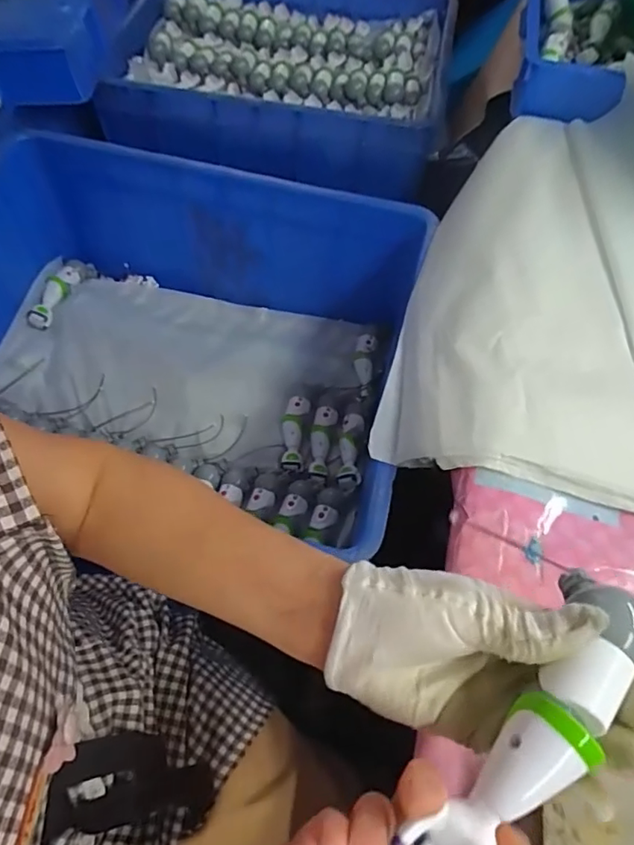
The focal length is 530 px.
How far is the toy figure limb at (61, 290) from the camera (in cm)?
84.0
